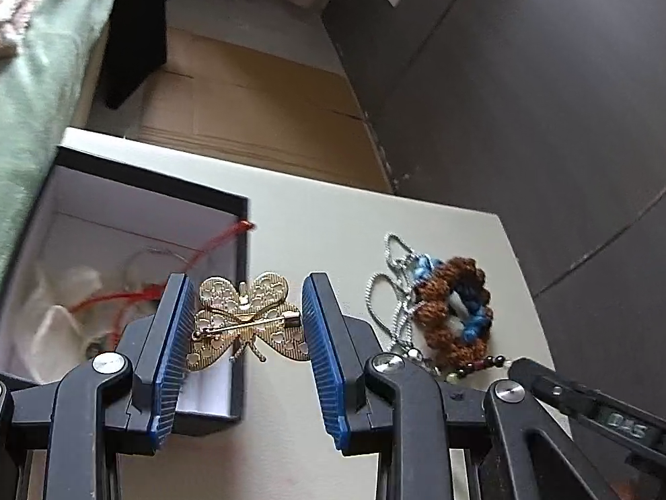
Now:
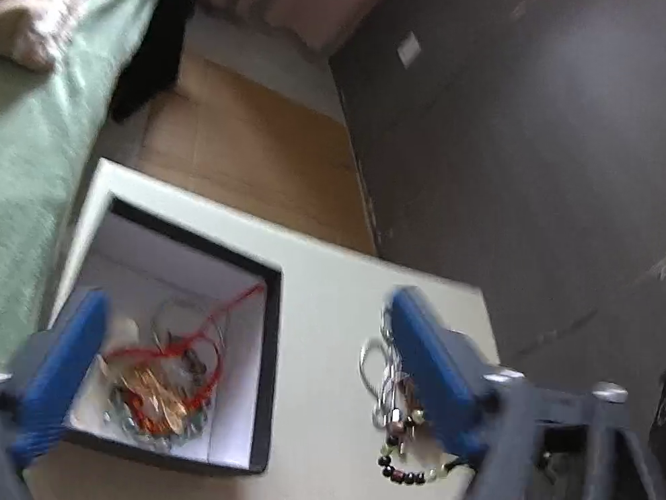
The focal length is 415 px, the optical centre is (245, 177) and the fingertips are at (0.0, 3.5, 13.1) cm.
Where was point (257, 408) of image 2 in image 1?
[234, 356]
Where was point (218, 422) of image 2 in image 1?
[207, 375]
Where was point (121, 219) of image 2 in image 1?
[72, 171]
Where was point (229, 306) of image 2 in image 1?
[207, 251]
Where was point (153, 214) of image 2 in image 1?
[103, 160]
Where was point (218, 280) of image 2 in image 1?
[192, 225]
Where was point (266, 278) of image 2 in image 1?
[235, 211]
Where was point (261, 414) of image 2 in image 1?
[238, 362]
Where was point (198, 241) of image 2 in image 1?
[155, 181]
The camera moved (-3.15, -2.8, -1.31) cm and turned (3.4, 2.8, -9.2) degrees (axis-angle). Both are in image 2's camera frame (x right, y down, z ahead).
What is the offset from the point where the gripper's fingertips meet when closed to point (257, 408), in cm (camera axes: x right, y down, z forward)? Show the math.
Same point in image 1: (234, 356)
Lens distortion: large, but it mostly cancels out here
Without the rotation = (234, 356) rotated by (-3.4, -2.8, 9.2) degrees = (182, 381)
Disparity in x = 182 - 257 = -75 px
Pixels from centre = 182 - 245 = -63 px
Depth = (focal length * move right - pixels from centre * move ahead) / disparity = (415 * (-3.15) - (-63) * (-1.31)) / (-75) = (-1307.25 - 82.53) / (-75) = -1389.78 / (-75) = 18.5 cm
Right of the camera ~ 0.6 cm
Down from the camera ~ 11.6 cm
Offset = (right, down, depth) - fingertips = (0.6, 11.6, 18.5) - (0.0, 3.5, 13.1) = (0.6, 8.1, 5.4) cm
Between the fingers? no
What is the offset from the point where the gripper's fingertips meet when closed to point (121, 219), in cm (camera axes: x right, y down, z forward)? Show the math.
Same point in image 1: (72, 171)
Lens distortion: too large to triangulate
Estimated depth ~ 20.7 cm
Right of the camera ~ -6.4 cm
Down from the camera ~ 2.1 cm
Offset = (right, down, depth) - fingertips = (-6.4, 2.1, 20.7) - (0.0, 3.5, 13.1) = (-6.4, -1.4, 7.6) cm
Between the fingers? no
